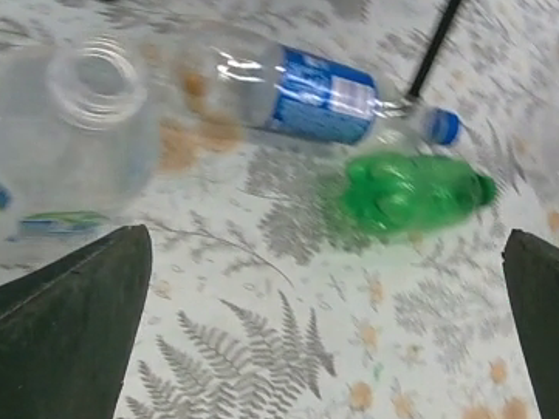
If you crop this photo a little at a time from the bottom edge, which of the green bottle at (398, 194) or the blue cap at (443, 126) gets cut off first? -> The green bottle.
Suppose a fan blew on the blue cap at (443, 126) from the side that faces the centre of the picture. Which way would it get pushed, right or left? -> Right.
If the blue cap at (443, 126) were pushed sideways toward the image's nearest edge, would it go right or left? -> Right.
